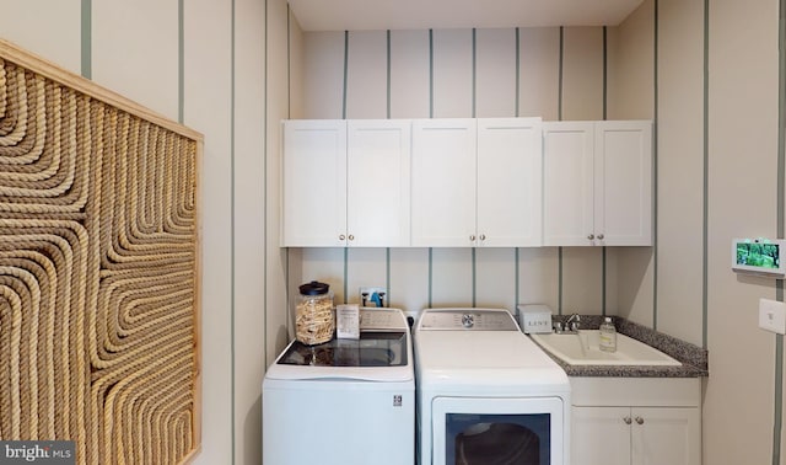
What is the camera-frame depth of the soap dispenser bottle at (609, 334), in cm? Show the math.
Opposite edges: (607, 316), (607, 352)
Real size parallel to the image plane ≈ 21.1 cm
Size in the image = 352 − 316 = 36 px
Focal length ≈ 310 px
Distance from the camera = focal length × real size ÷ size in the image = 310 × 21.1 ÷ 36 = 181.7 cm
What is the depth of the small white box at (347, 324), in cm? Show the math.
Opposite edges: (348, 304), (348, 339)
Real size parallel to the image plane ≈ 19.7 cm
Size in the image = 339 − 304 = 35 px
Distance from the camera = focal length × real size ÷ size in the image = 310 × 19.7 ÷ 35 = 174.5 cm
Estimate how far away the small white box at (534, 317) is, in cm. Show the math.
Opposite edges: (518, 319), (552, 319)
Real size parallel to the image plane ≈ 21.2 cm
Size in the image = 552 − 518 = 34 px
Distance from the camera = focal length × real size ÷ size in the image = 310 × 21.2 ÷ 34 = 193.3 cm
